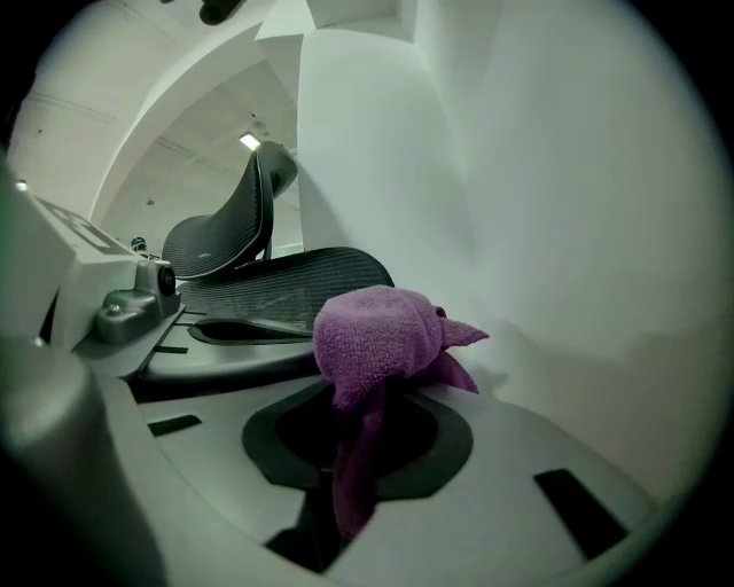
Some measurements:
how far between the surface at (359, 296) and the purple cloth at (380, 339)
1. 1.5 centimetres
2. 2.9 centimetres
2. 2.9 centimetres
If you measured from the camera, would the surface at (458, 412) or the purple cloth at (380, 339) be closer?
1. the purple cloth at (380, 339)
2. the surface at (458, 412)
2. the surface at (458, 412)
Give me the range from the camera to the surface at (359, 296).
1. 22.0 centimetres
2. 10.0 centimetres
2. 10.0 centimetres
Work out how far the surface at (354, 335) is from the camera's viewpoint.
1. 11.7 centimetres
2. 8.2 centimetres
2. 8.2 centimetres
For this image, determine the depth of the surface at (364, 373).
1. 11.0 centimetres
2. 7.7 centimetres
2. 7.7 centimetres
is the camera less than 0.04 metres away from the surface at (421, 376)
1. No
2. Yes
1. No
